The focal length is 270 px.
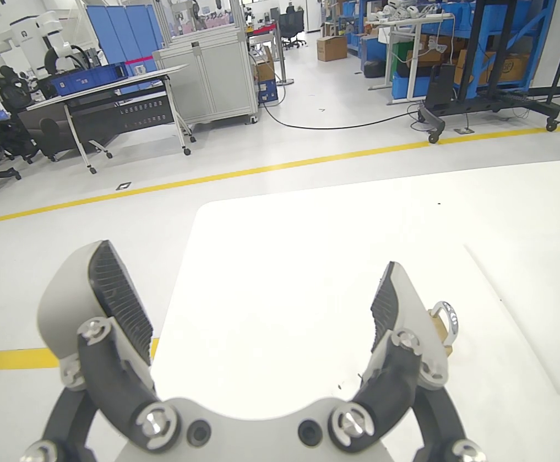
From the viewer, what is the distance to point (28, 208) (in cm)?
236.2

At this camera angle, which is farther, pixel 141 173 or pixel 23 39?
pixel 23 39

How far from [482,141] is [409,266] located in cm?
241.9

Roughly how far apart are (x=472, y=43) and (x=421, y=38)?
1010 millimetres

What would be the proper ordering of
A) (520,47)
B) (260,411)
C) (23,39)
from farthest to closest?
(23,39) → (520,47) → (260,411)

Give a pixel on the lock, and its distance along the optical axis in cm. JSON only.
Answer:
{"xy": [447, 319], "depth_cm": 28.5}

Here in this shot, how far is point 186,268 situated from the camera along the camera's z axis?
38.8 cm

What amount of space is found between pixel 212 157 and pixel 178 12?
164.3 centimetres

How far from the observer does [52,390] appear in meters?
0.970

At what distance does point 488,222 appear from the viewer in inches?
15.41

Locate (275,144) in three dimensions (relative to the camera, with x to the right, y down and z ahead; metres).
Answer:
(-0.045, -0.831, 2.609)

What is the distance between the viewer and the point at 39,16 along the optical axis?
2801 mm

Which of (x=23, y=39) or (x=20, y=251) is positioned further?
(x=23, y=39)

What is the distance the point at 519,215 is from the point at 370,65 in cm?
451.8

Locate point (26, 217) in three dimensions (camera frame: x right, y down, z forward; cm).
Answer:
(-237.2, -14.3, 222.3)

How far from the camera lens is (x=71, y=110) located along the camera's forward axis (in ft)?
8.329

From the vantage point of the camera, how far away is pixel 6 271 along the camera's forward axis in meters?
1.648

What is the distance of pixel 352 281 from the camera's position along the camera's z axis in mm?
338
